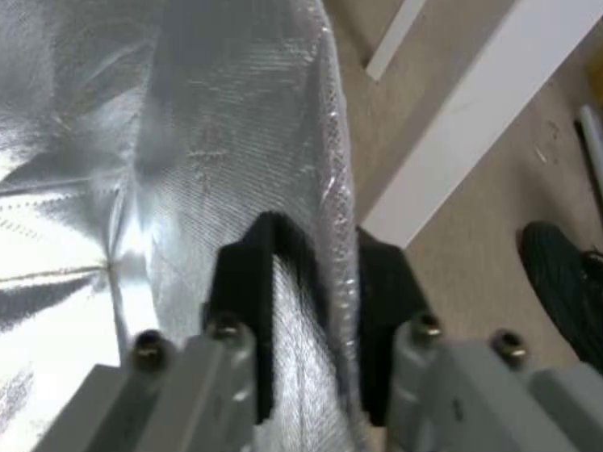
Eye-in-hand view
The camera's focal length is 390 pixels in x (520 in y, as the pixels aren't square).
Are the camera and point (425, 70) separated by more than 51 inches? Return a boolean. false
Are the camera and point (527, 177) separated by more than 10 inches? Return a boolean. true
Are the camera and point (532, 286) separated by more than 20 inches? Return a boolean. true
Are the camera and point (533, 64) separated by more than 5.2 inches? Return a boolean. true
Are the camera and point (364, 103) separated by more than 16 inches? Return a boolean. true
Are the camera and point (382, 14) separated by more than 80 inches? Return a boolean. false
